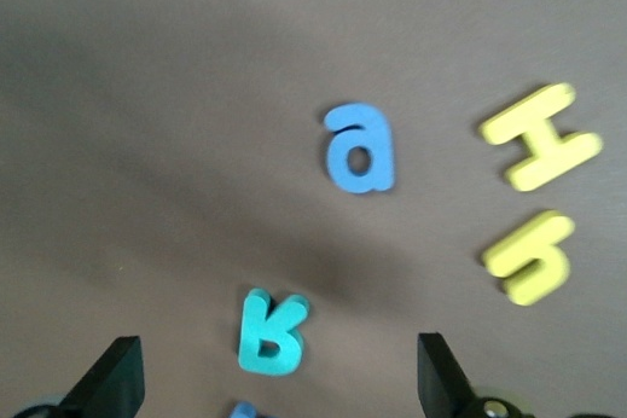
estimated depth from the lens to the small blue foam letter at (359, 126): 17.6 centimeters
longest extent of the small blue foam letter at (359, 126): 3.3 centimeters
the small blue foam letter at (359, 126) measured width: 2.4 centimeters
